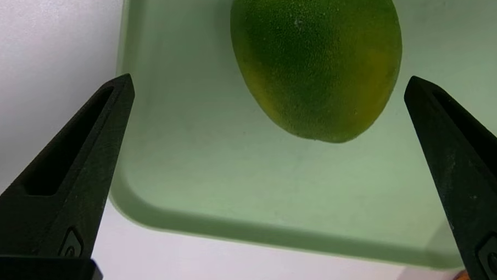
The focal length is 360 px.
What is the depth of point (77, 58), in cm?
18.1
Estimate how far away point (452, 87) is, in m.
0.197
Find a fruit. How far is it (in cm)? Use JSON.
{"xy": [316, 28], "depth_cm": 11.8}
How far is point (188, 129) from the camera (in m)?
0.200
